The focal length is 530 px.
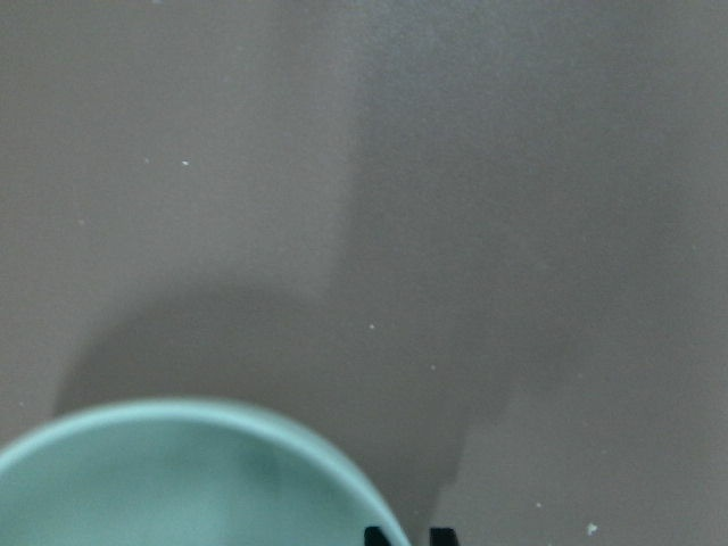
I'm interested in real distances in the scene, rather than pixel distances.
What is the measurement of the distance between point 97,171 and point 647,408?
7.88 inches

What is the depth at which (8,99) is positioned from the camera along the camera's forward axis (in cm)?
17.6

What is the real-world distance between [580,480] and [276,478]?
10.2cm

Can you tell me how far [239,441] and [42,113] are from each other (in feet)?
0.42

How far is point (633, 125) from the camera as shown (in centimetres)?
17.0

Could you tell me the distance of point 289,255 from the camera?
176 millimetres

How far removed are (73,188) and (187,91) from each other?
0.05 metres

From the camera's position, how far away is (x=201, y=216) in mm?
176

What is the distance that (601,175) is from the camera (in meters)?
0.17

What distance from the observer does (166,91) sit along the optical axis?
17.4 centimetres

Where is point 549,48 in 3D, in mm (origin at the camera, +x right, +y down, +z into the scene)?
(60, -72, 170)

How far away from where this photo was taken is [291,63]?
0.566 ft

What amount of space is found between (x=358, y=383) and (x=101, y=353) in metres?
0.09

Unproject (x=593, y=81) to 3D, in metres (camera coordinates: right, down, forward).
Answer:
(0.074, -0.061, 0.170)

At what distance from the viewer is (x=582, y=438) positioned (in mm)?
176

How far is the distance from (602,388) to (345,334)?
87 mm

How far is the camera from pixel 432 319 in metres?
0.17

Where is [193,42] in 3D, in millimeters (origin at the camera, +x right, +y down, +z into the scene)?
(-57, -75, 173)
